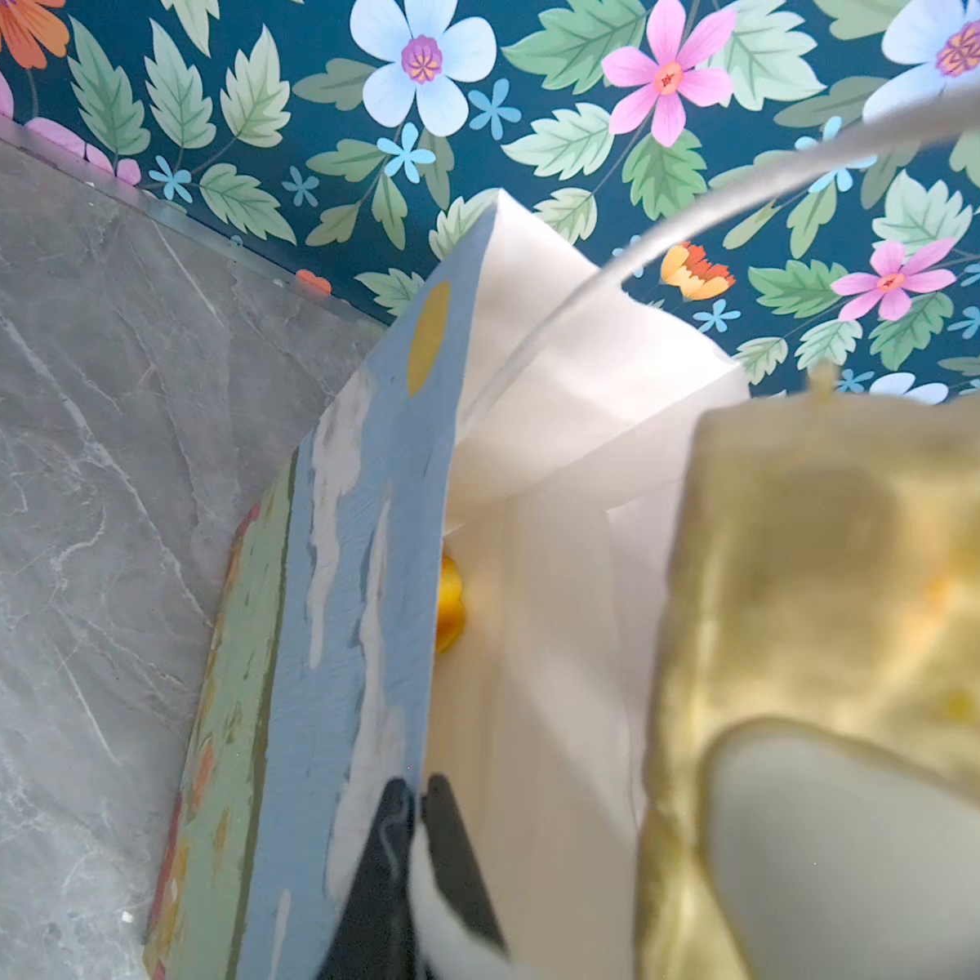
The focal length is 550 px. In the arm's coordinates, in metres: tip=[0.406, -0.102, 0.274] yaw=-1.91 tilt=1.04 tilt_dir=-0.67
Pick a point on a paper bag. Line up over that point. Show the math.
Paper bag: pixel (314, 712)
Where the gripper would land: (329, 811)
Offset right in the picture ≈ -0.001 m
Offset up in the picture ≈ 0.022 m
Picture right, in the arm's axes = (cos(yaw), sin(yaw)) = (cos(-1.91), sin(-1.91)) = (-0.333, -0.943)
Picture up, in the arm's axes = (-sin(yaw), cos(yaw)) = (0.943, -0.333)
Move = offset right · picture right + offset up · picture up = -0.001 · (-0.333, -0.943) + 0.022 · (0.943, -0.333) = (0.021, -0.006) m
Goal = tip + move = (0.406, -0.102) + (0.021, -0.006) = (0.427, -0.108) m
Distance to move = √(0.021² + (-0.006)²) = 0.022 m
Lined up before the move (within 0.02 m)? 0.022 ≥ 0.02, so no
